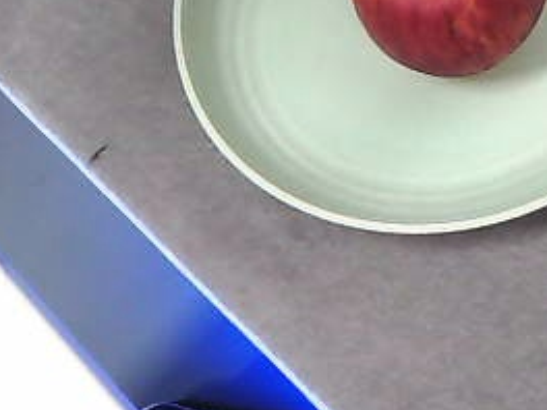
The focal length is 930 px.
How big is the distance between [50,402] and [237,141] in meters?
0.13

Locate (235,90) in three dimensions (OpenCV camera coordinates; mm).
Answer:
(-15, -46, 382)

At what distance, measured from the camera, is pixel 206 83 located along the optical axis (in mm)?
379

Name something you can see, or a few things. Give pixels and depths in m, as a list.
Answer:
- plate [299, 100]: 0.378 m

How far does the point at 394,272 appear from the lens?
0.34m

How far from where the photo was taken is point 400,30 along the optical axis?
12.82 inches

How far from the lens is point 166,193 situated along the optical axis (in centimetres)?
37.8

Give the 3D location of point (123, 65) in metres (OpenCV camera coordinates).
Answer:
(-0.064, -0.059, 0.407)

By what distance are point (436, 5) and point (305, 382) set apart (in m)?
0.14

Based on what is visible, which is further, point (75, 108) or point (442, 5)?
point (75, 108)

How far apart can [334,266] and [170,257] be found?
0.07 m

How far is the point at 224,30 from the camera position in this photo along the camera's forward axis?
39.5 centimetres

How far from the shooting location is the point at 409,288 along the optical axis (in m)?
0.34

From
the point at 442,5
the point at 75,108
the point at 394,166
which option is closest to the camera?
the point at 442,5

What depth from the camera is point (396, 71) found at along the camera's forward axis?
37.2 centimetres

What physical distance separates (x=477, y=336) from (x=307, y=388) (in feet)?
0.21

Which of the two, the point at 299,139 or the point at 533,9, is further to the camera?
the point at 299,139

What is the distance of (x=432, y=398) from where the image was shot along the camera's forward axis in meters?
0.32
